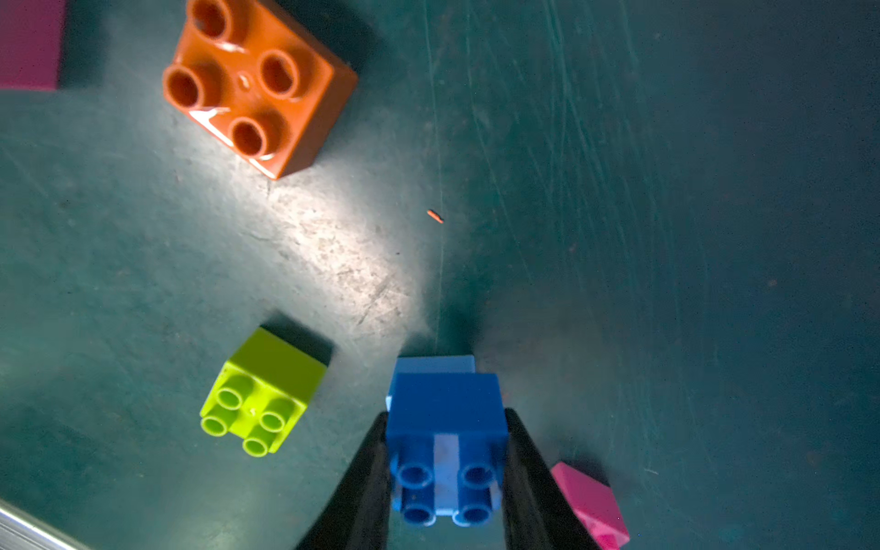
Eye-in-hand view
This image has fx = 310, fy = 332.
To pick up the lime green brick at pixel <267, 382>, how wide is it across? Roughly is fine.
Just about 0.03 meters.
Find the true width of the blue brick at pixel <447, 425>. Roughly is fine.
0.03 meters, roughly.
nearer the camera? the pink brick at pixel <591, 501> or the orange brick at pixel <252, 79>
The orange brick is closer to the camera.
